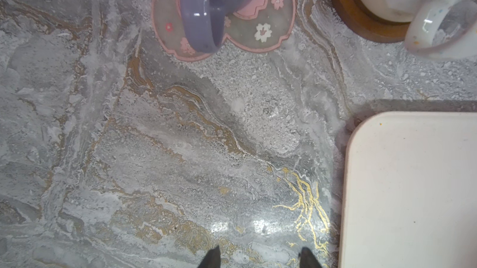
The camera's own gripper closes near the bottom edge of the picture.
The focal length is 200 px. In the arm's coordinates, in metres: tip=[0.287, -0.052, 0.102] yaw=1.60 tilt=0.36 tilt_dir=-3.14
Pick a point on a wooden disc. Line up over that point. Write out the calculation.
Wooden disc: pixel (379, 30)
Spot straight below the gripper: (256, 191)
Error right in the picture ≈ 0.101 m
Error up in the picture ≈ 0.129 m
Picture right, in the arm's axes = (cos(yaw), sin(yaw)) = (cos(1.60), sin(1.60)) = (-0.029, 1.000)
Picture up, in the arm's axes = (-sin(yaw), cos(yaw)) = (-1.000, -0.029)
Move = error right × picture right + error up × picture up = 0.101 × (-0.029, 1.000) + 0.129 × (-1.000, -0.029) = (-0.132, 0.097) m
Target = tip + move = (0.287, -0.052) + (-0.132, 0.097) = (0.155, 0.045) m
Distance to move = √((-0.132)² + 0.097²) = 0.164 m
Lined up already (within 0.02 m)? 0.164 ≥ 0.02, so no
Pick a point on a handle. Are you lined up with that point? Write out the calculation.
Handle: pixel (428, 18)
Spot straight below the gripper: (256, 191)
Error right in the picture ≈ 0.103 m
Error up in the picture ≈ 0.118 m
Picture right, in the arm's axes = (cos(yaw), sin(yaw)) = (cos(1.60), sin(1.60)) = (-0.029, 1.000)
Picture up, in the arm's axes = (-sin(yaw), cos(yaw)) = (-1.000, -0.029)
Move = error right × picture right + error up × picture up = 0.103 × (-0.029, 1.000) + 0.118 × (-1.000, -0.029) = (-0.121, 0.100) m
Target = tip + move = (0.287, -0.052) + (-0.121, 0.100) = (0.166, 0.048) m
Distance to move = √((-0.121)² + 0.100²) = 0.157 m
Lined up (within 0.02 m)? 0.157 ≥ 0.02, so no
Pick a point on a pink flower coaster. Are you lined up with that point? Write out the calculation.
Pink flower coaster: pixel (259, 25)
Spot straight below the gripper: (256, 191)
Error right in the picture ≈ 0.003 m
Error up in the picture ≈ 0.136 m
Picture right, in the arm's axes = (cos(yaw), sin(yaw)) = (cos(1.60), sin(1.60)) = (-0.029, 1.000)
Picture up, in the arm's axes = (-sin(yaw), cos(yaw)) = (-1.000, -0.029)
Move = error right × picture right + error up × picture up = 0.003 × (-0.029, 1.000) + 0.136 × (-1.000, -0.029) = (-0.136, -0.001) m
Target = tip + move = (0.287, -0.052) + (-0.136, -0.001) = (0.151, -0.053) m
Distance to move = √((-0.136)² + (-0.001)²) = 0.136 m
Lined up (within 0.02 m)? 0.136 ≥ 0.02, so no
